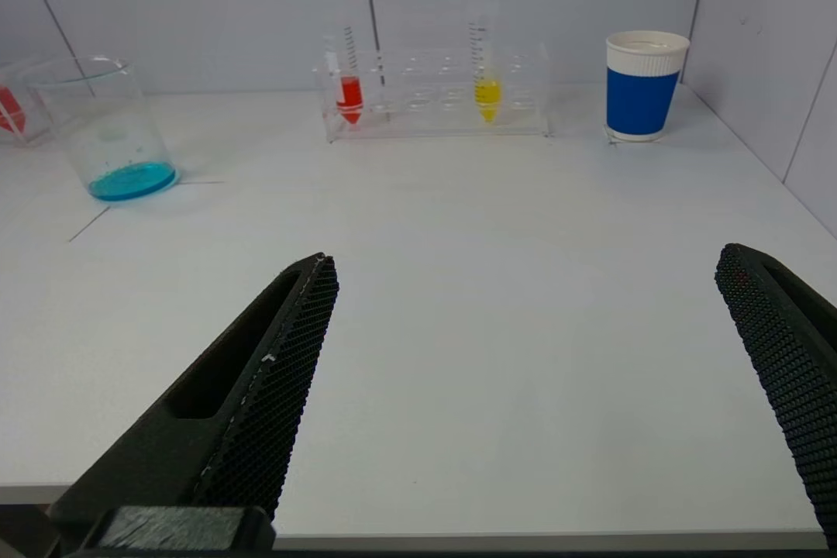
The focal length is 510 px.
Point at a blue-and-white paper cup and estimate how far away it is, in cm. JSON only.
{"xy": [648, 53], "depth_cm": 44.4}
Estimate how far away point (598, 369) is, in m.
0.276
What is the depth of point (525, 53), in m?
0.648
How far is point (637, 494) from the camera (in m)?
0.220
